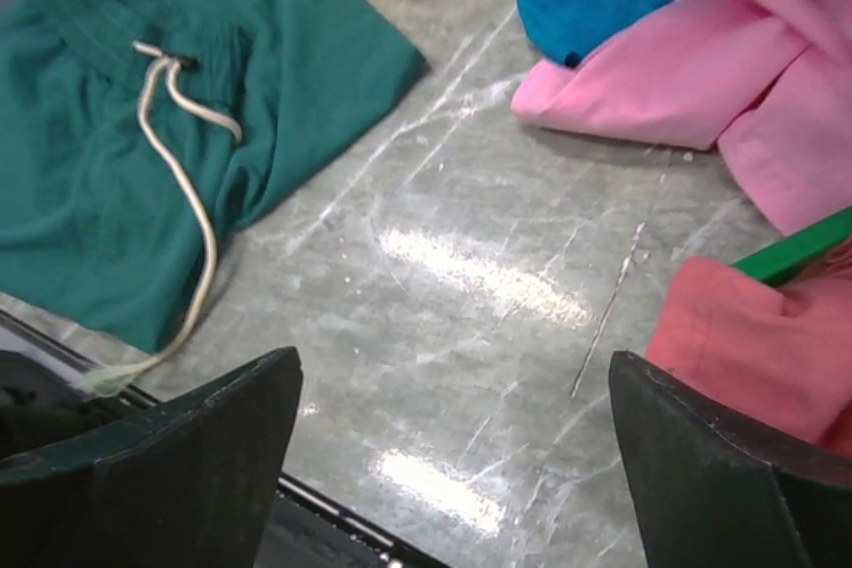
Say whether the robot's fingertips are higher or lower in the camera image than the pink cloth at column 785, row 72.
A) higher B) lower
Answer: B
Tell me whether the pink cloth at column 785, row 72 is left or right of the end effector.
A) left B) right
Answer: B
